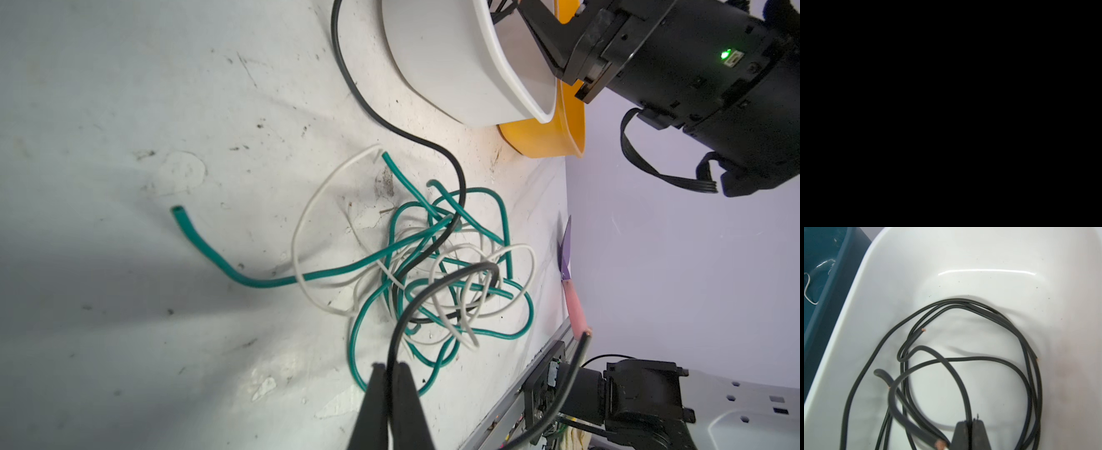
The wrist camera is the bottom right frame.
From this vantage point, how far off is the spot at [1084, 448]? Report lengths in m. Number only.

0.077

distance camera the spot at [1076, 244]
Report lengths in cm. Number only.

9.8

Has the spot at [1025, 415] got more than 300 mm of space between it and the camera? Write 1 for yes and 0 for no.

0

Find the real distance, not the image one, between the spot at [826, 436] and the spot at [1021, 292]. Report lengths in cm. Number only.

17.7

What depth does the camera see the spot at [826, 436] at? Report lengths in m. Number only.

0.128

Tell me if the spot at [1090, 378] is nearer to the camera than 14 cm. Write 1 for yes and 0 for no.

1

